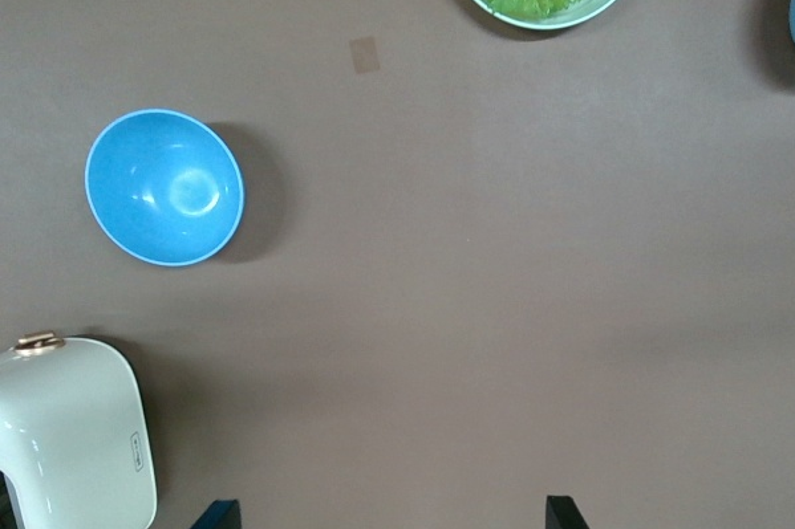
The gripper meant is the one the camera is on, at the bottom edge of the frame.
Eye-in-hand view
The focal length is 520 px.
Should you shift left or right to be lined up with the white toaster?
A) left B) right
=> A) left
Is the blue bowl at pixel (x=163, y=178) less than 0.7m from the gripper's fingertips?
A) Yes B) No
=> A) Yes
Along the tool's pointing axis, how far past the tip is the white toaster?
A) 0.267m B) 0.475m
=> A) 0.267m
